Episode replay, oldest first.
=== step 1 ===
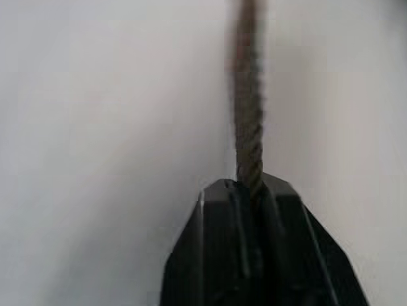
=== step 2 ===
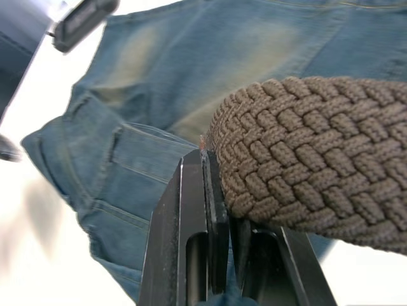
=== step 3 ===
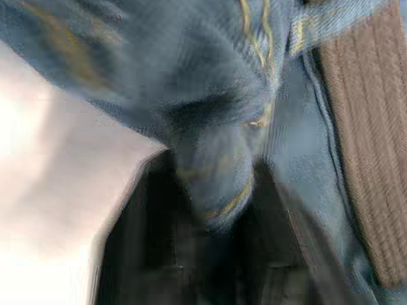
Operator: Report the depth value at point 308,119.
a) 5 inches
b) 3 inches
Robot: a) 5 inches
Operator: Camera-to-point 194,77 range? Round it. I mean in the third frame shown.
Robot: 2 inches
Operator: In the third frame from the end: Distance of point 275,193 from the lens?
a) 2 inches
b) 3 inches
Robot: b) 3 inches
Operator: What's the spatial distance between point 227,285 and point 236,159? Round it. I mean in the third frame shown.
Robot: 1 inch
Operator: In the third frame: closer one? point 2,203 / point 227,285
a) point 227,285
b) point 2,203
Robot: a) point 227,285
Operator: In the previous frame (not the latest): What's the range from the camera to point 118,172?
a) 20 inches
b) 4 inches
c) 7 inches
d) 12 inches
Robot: d) 12 inches
